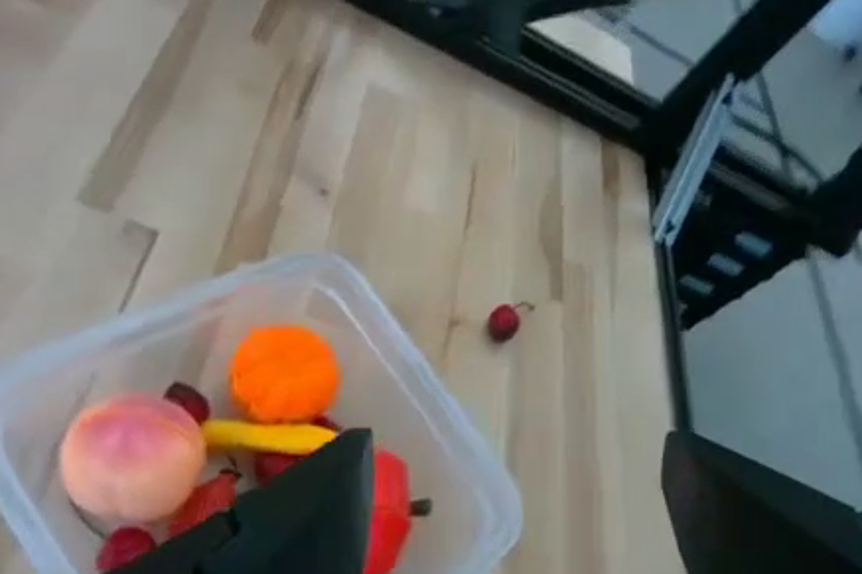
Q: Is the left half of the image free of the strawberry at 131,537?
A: no
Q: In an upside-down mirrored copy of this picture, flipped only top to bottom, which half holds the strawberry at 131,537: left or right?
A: left
